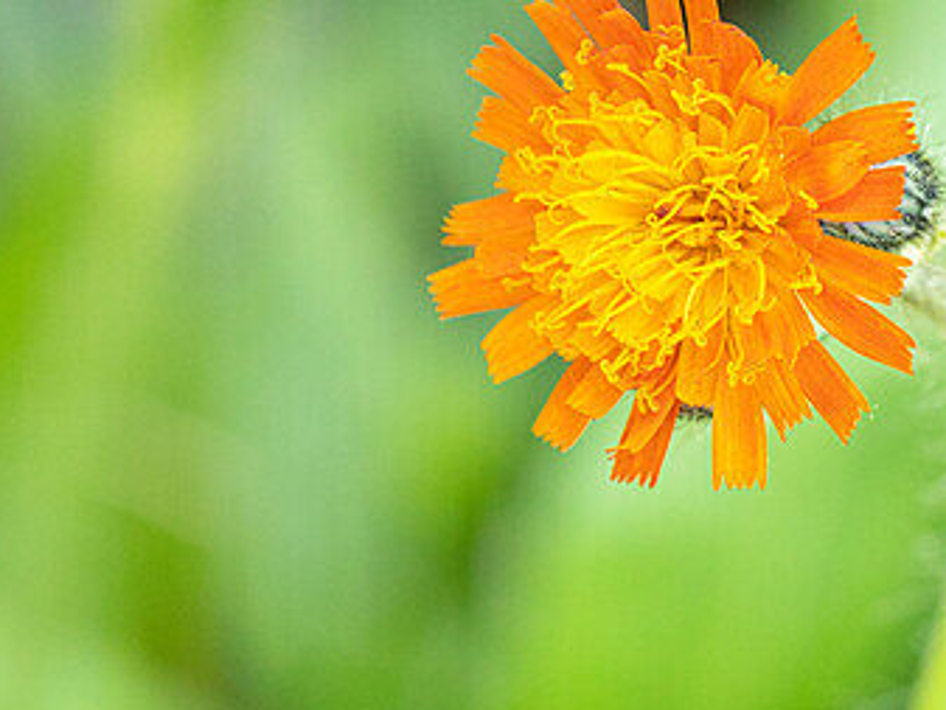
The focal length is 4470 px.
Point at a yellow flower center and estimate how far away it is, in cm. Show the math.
Pixel: (652, 209)
Endpoints: (630, 380), (672, 49)
Size in the image = sqrt((672 - 630)^2 + (380 - 49)^2) = 334 px
Real size: about 1.1 cm
Distance = focal length * real size / size in the image = 4470 * 1.1 / 334 = 14.7 cm
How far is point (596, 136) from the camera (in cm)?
15.3
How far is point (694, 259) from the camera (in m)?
0.152
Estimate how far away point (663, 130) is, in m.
0.151
